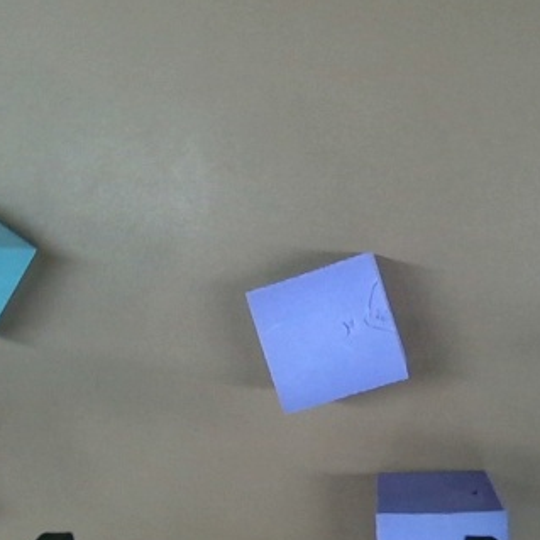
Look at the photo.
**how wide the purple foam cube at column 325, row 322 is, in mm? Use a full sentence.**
The span of the purple foam cube at column 325, row 322 from edge to edge is 60 mm.

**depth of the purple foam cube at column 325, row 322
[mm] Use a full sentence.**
The purple foam cube at column 325, row 322 sits 299 mm from the camera.

